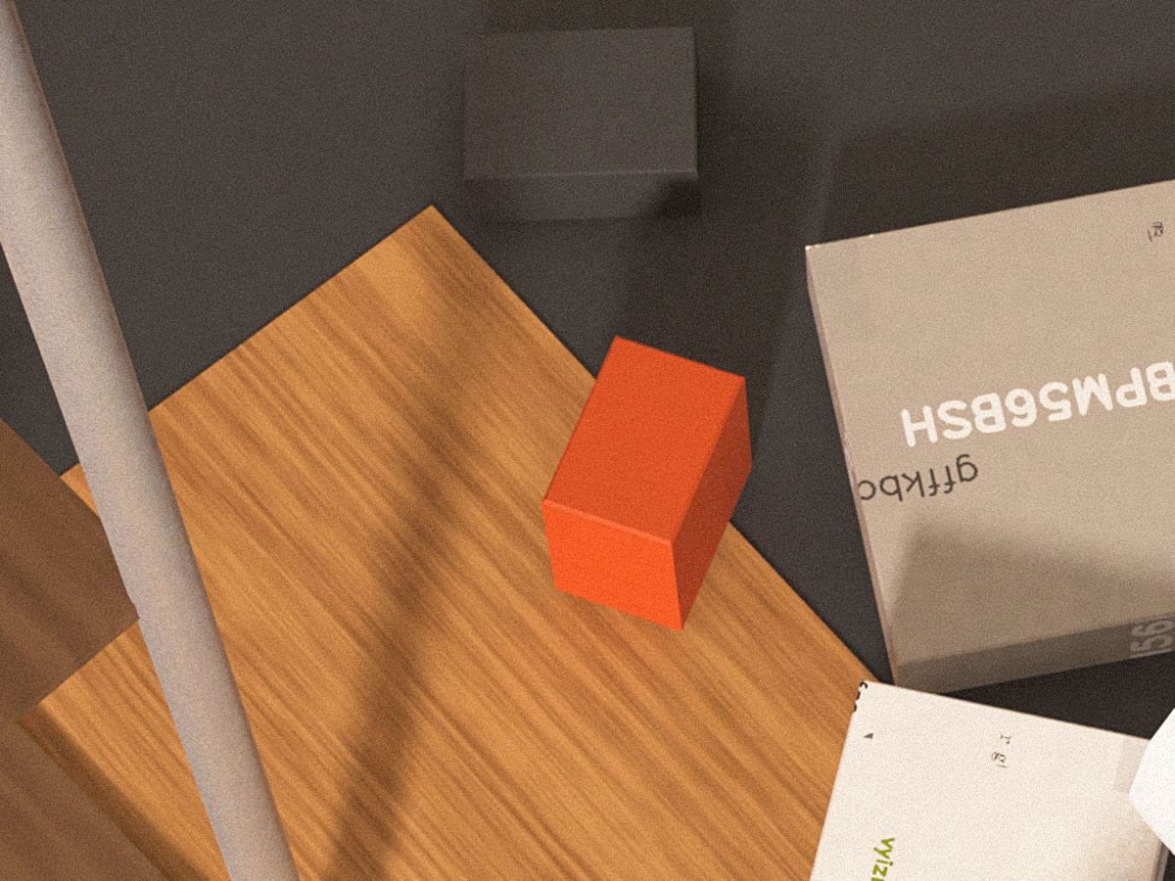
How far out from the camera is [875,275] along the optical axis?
1.419 metres

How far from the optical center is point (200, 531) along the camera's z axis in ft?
4.671

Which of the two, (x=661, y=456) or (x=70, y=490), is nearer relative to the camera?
(x=70, y=490)

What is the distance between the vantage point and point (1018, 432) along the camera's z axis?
1.392 m

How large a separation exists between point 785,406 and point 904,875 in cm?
18.8

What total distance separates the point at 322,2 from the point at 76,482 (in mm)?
180

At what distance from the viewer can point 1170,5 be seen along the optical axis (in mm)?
1485

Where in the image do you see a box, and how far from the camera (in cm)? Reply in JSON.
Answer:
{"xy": [583, 124], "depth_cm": 144.7}

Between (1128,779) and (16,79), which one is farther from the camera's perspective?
(1128,779)

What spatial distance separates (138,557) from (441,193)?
1.458 ft

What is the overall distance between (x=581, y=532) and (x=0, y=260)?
0.224 metres

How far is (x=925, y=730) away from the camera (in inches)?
51.75

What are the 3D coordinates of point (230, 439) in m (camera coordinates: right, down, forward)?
(-0.107, 0.000, 1.437)

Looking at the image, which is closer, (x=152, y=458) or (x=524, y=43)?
(x=152, y=458)

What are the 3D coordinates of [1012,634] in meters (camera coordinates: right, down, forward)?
(0.121, 0.055, 1.363)

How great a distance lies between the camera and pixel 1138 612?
4.475 ft

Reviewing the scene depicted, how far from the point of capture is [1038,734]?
1312 mm

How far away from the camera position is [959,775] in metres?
1.308
